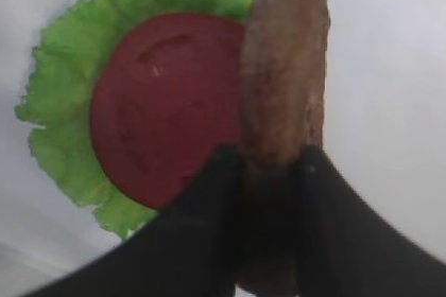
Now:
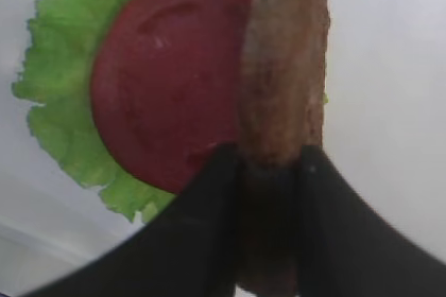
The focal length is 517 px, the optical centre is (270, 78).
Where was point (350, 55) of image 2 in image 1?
[334, 86]
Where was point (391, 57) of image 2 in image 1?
[371, 88]
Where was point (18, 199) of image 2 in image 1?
[14, 218]
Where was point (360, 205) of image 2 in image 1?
on the gripper
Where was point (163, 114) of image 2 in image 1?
[157, 137]
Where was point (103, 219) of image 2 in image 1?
[95, 237]
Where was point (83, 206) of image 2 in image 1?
[76, 225]
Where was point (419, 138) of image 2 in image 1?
[397, 165]
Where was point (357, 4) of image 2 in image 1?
[340, 39]
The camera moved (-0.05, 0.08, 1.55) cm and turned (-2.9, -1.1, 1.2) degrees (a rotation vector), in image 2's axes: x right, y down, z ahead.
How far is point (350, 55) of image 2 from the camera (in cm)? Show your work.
In image 1: (334, 86)
Lens distortion: small
With the camera's turn undone = (334, 86) rotated by (2.9, 1.1, -1.2) degrees = (344, 58)
Disparity in x = 344 - 350 = -6 px, too small to triangulate
Depth by eye ≈ 22.5 cm
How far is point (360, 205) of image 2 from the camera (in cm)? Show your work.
In image 1: it moves with the camera, so can't triangulate
Depth by eye ≈ 8.9 cm
